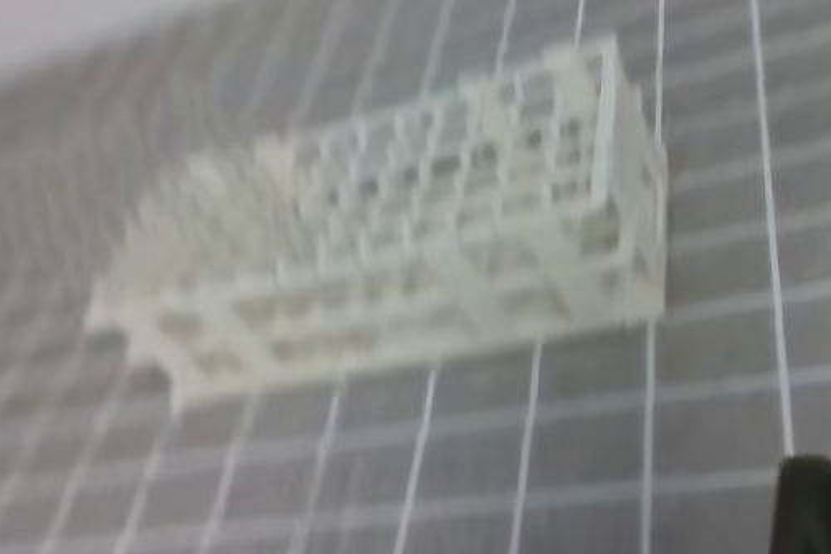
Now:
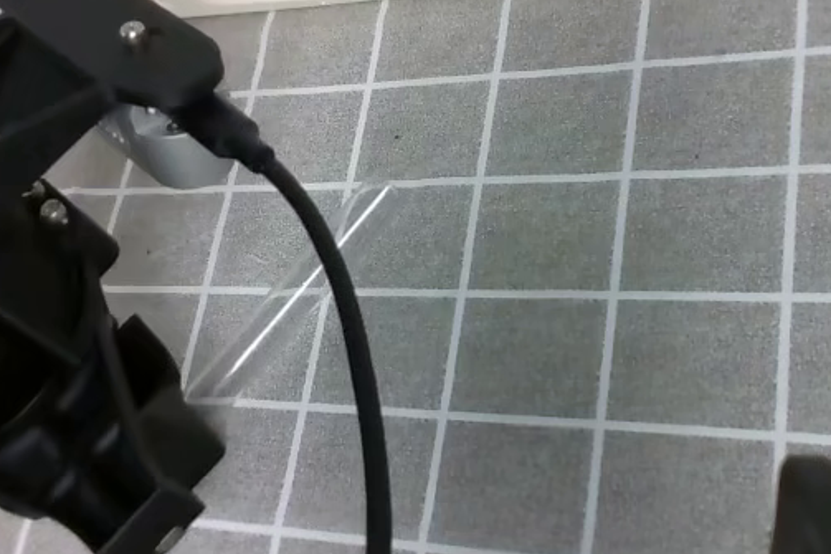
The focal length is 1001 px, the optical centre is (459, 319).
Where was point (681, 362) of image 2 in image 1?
out of view
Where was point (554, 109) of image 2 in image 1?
[581, 439]
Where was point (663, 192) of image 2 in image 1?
[681, 503]
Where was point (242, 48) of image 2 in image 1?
[317, 407]
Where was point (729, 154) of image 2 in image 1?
[734, 467]
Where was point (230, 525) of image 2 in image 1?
out of view
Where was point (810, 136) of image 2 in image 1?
[802, 447]
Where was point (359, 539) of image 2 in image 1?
out of view
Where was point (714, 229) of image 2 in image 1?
[729, 531]
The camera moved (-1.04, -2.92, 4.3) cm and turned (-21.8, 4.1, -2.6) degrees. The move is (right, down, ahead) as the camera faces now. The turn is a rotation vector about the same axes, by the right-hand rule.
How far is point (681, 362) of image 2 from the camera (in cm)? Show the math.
Match in image 1: out of view, so can't triangulate
Estimated depth ≈ 27.8 cm
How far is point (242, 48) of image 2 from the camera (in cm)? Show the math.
Match in image 1: (317, 407)
Lens distortion: small
Without the rotation = (317, 407) rotated by (21.8, -4.1, 2.6) degrees = (240, 7)
Parallax in y = 7 - 48 = -41 px
Pixels from centre = 7 - 319 = -312 px
Depth = (focal length × move down - pixels from centre × move ahead) / parallax = (1001 × (-2.92) - (-312) × 4.3) / (-41) = (-2922.92 - (-1341.6)) / (-41) = -1581.32 / (-41) = 38.6 cm
